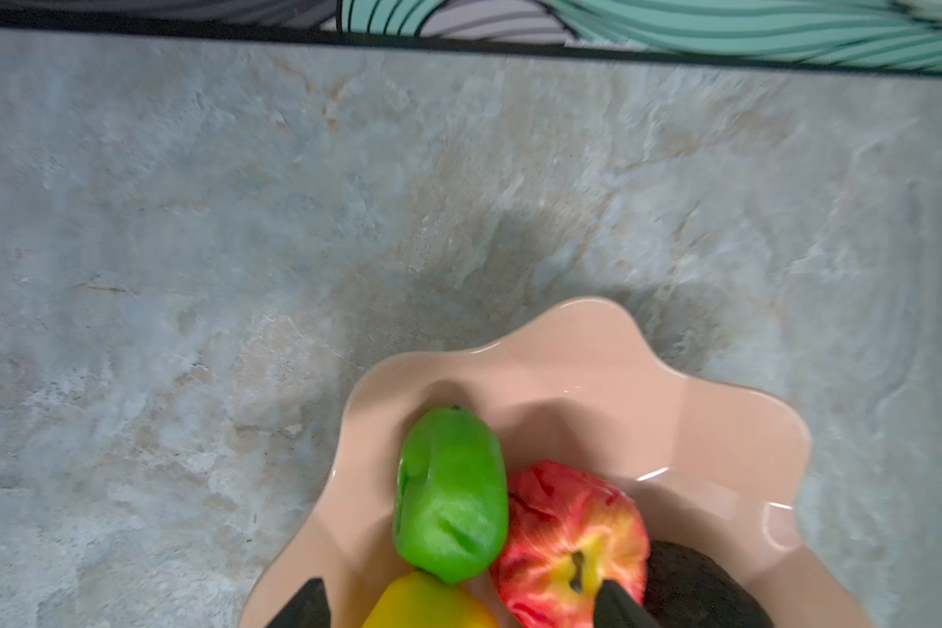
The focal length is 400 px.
Question: The direction from the lime to the bowl seen at x=577, y=346 in the image: down or up?
Answer: up

Question: Spatially speaking, is the bowl seen at x=577, y=346 on the right-hand side of the gripper?
Answer: yes

Question: Is it true that advancing the gripper 6 cm would make its fingertips undershoot the bowl seen at x=577, y=346?
Answer: yes

